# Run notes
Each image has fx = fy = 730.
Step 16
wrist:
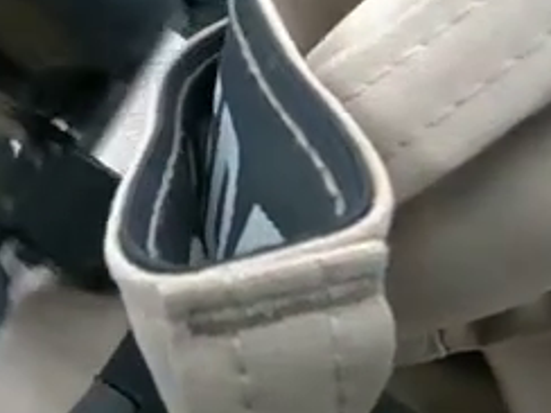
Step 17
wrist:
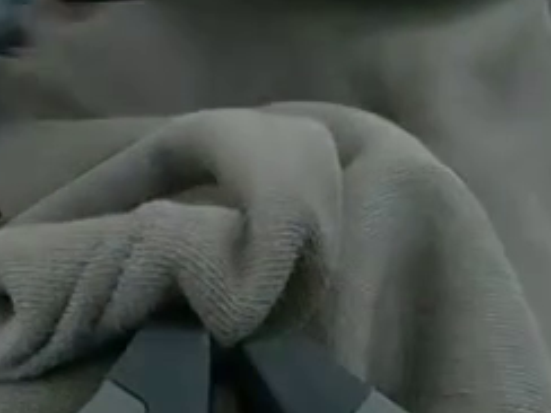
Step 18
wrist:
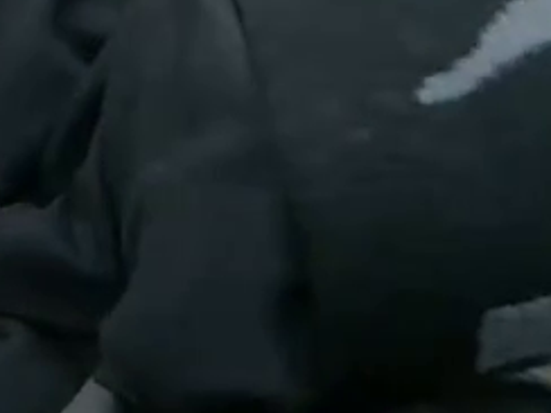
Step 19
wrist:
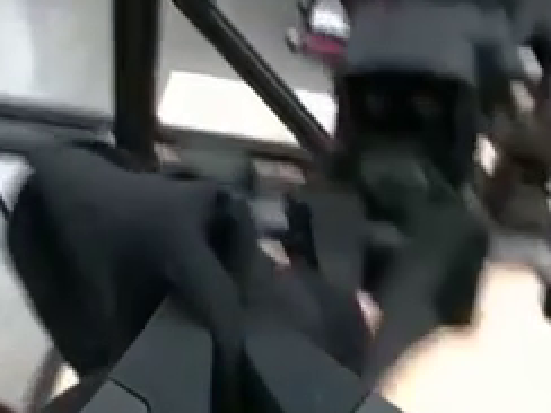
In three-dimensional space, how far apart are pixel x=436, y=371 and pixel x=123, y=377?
About 0.569 m
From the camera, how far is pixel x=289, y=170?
About 0.740 m
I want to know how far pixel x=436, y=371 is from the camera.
About 0.613 m
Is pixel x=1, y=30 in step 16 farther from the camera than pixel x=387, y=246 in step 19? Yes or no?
No
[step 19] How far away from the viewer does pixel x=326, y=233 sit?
About 0.267 m
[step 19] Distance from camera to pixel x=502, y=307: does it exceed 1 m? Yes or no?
No
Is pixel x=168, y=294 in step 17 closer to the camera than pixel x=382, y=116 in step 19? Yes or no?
Yes
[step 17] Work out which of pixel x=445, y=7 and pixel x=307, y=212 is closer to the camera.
Pixel x=307, y=212
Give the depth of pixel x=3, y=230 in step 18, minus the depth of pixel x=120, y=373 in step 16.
0.031 m
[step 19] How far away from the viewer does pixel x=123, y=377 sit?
About 0.074 m
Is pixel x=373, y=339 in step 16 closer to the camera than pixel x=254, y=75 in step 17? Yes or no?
Yes
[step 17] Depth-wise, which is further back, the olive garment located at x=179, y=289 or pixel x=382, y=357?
Pixel x=382, y=357
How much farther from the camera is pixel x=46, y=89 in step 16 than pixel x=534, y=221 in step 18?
0.083 m
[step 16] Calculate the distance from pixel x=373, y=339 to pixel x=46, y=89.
About 0.119 m
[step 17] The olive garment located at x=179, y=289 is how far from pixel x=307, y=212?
About 0.020 m
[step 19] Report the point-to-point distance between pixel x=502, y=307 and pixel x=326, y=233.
About 0.447 m
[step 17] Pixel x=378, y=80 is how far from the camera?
About 0.200 m
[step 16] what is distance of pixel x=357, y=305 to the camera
About 0.061 m
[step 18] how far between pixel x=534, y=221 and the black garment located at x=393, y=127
About 0.016 m
